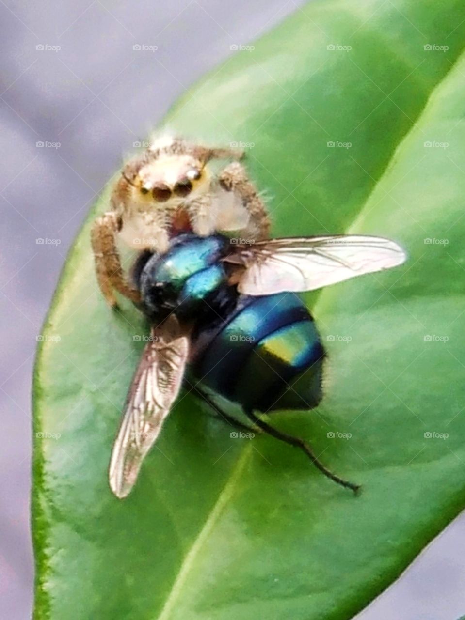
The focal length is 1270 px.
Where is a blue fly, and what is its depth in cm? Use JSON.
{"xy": [236, 330], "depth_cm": 4.7}
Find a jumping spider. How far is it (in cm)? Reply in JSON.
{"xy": [173, 206], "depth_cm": 5.2}
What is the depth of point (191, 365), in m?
0.048
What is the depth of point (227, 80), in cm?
5.2
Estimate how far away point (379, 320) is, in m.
0.050
